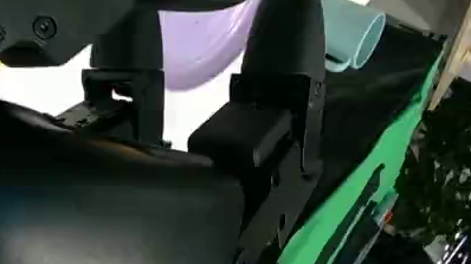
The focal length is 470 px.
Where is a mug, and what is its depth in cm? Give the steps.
Location: (353, 24)
Edges: (352, 3), (357, 68)
Apparent size = √((357 − 352)² + (68 − 3)²) = 65 px
True size ≈ 7.9 cm
Distance from the camera = focal length × true size ÷ apparent size = 470 × 7.9 ÷ 65 = 57.1 cm
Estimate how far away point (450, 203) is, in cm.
334.2
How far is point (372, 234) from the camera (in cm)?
145.8
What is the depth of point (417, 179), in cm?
340.8
